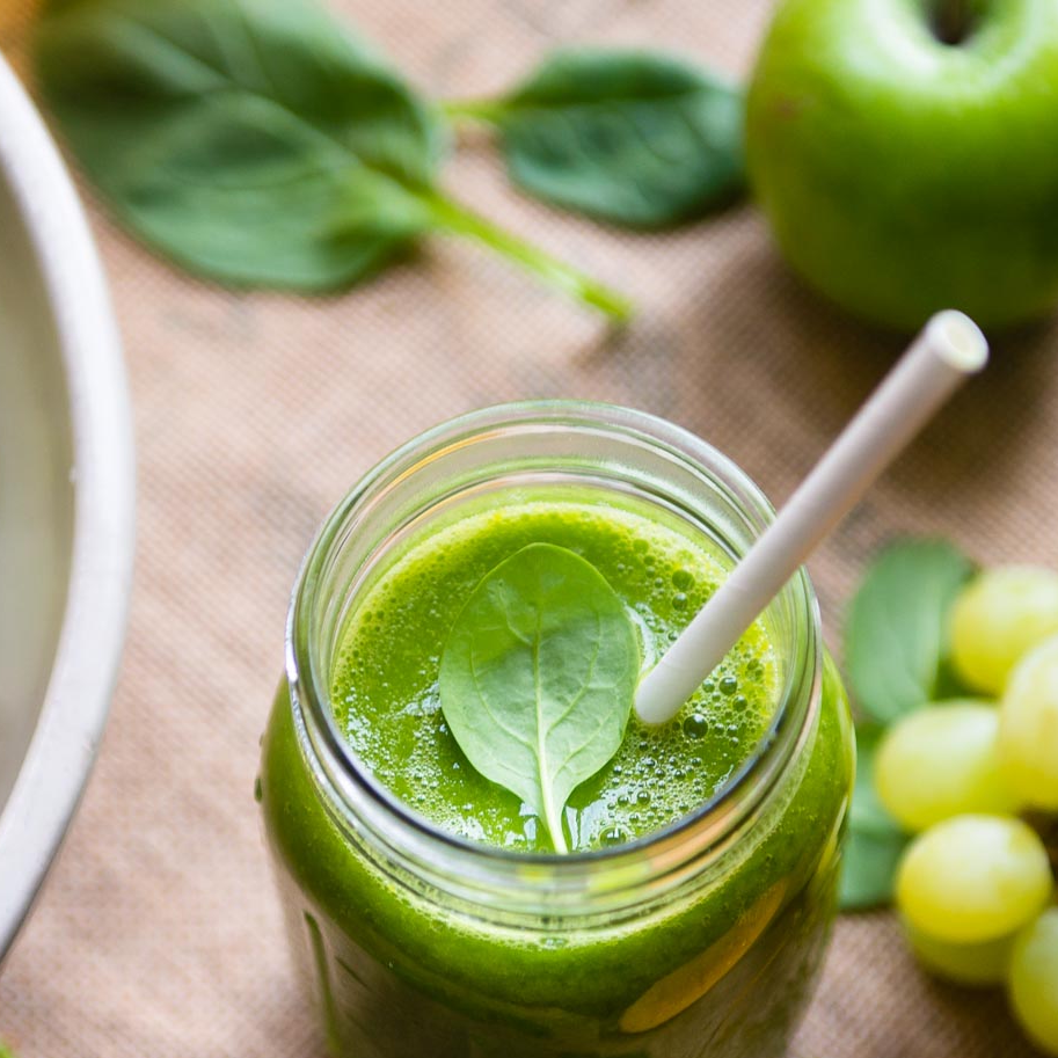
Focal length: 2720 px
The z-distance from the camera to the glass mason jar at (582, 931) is 0.361 m.
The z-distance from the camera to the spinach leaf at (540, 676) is 0.373 m.
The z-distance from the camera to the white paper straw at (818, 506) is 0.328 m.
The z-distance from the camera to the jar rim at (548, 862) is 0.340 m.
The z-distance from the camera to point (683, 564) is 0.390 m.
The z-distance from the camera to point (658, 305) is 0.497 m.
